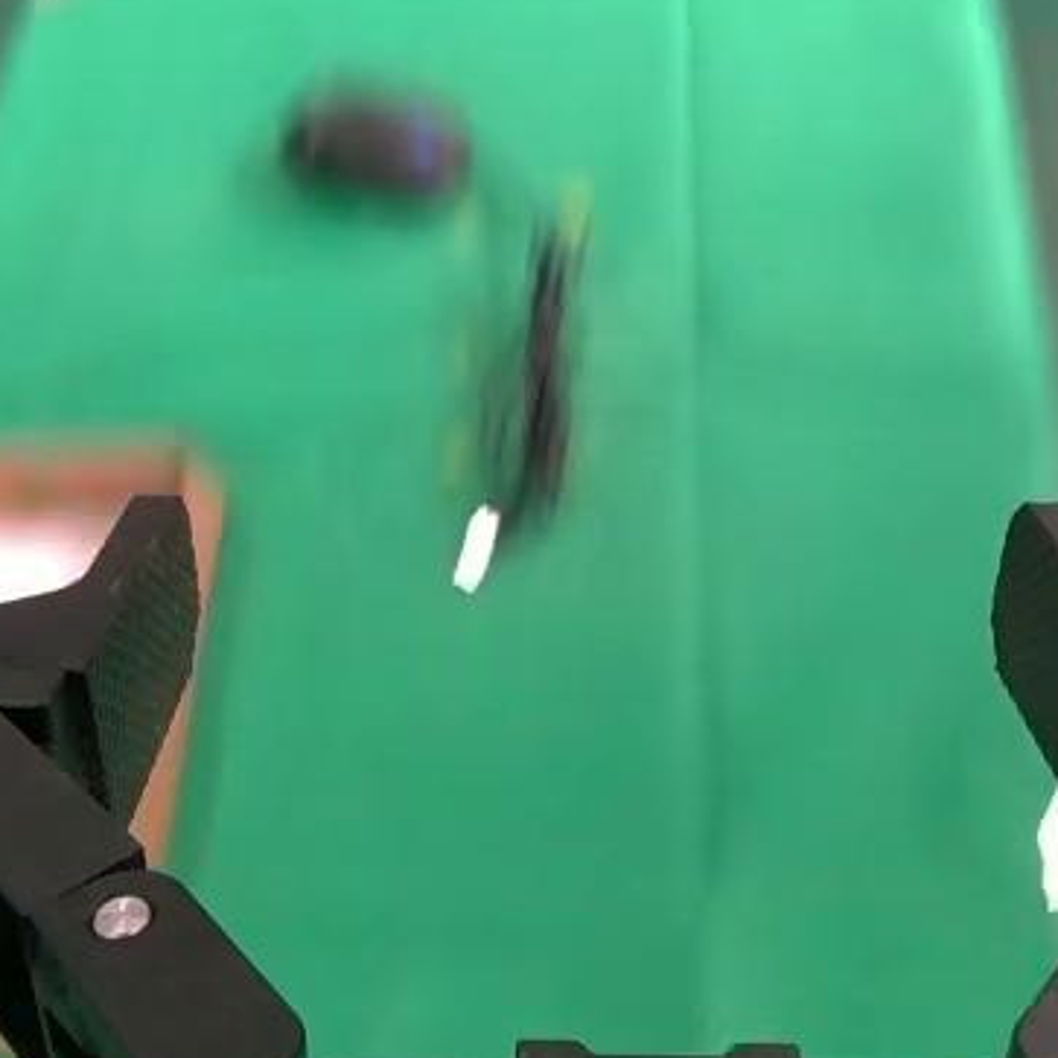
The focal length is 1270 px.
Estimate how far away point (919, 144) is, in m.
0.629
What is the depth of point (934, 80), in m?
0.647
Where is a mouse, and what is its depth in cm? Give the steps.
Position in the image: (374, 141)
Opposite edges: (289, 129), (470, 157)
Apparent size = √((470 - 289)² + (157 - 129)²) = 183 px
Physical size ≈ 9.5 cm
Distance = focal length · physical size / apparent size = 1270 · 9.5 / 183 = 65.9 cm
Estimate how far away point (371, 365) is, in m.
0.613
